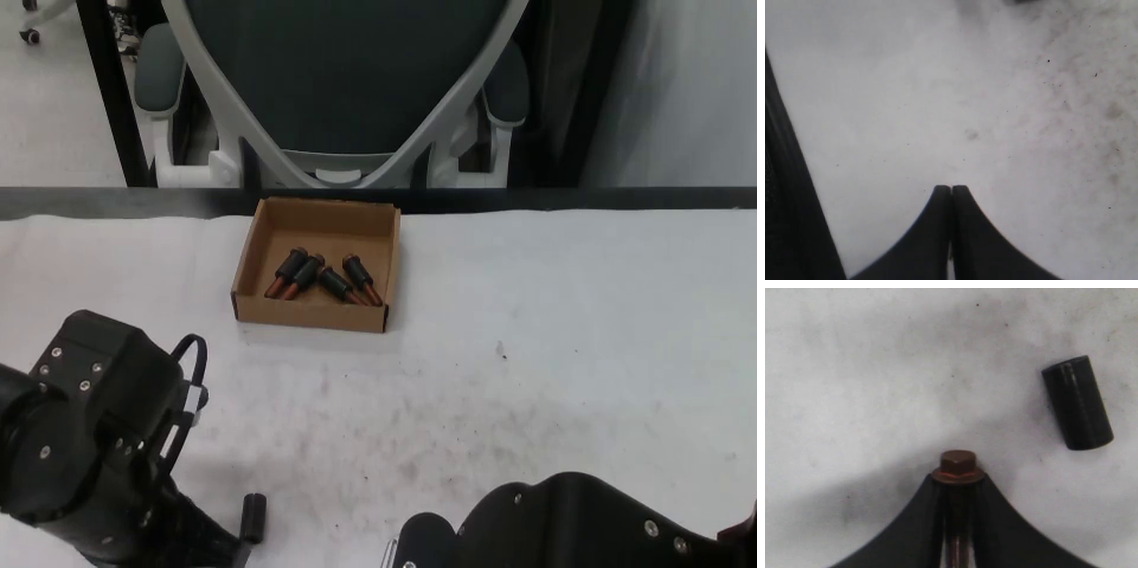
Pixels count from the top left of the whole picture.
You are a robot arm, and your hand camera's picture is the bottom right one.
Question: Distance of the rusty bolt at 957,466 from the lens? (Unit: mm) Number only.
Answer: 107

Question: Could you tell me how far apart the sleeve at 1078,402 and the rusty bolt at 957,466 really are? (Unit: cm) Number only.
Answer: 4.8

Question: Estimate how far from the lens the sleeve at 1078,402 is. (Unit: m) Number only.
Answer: 0.099

